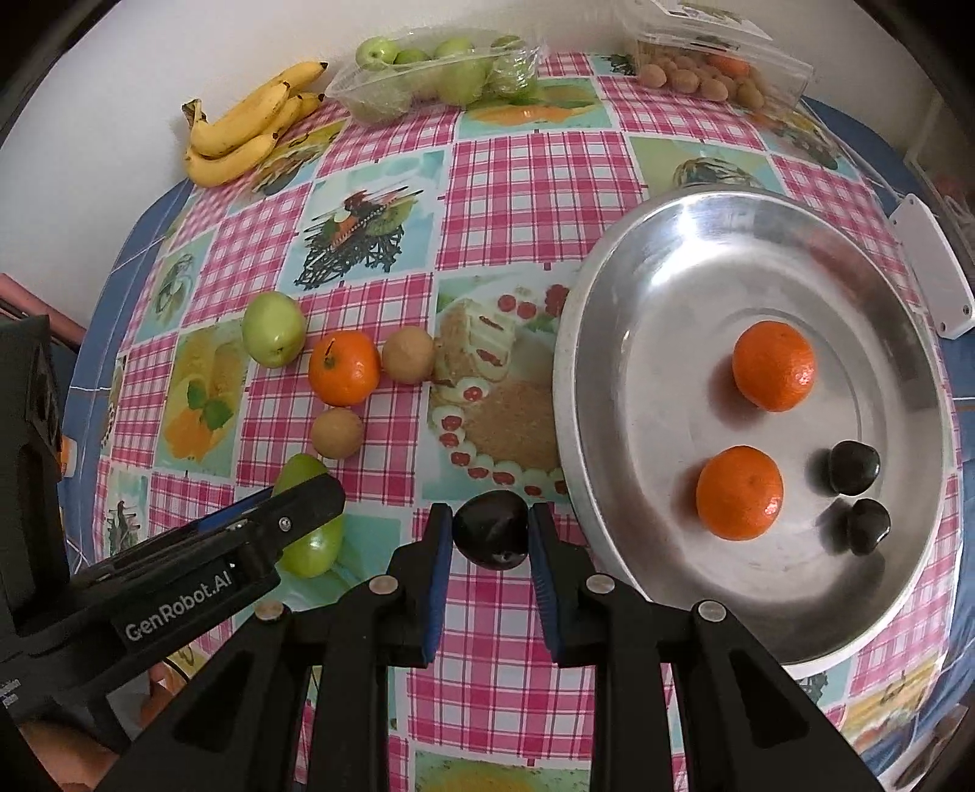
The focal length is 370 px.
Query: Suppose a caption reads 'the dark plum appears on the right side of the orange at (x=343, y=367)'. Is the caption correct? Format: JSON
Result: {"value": "yes"}
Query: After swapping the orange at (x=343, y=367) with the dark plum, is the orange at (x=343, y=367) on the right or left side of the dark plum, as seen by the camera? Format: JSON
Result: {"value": "right"}
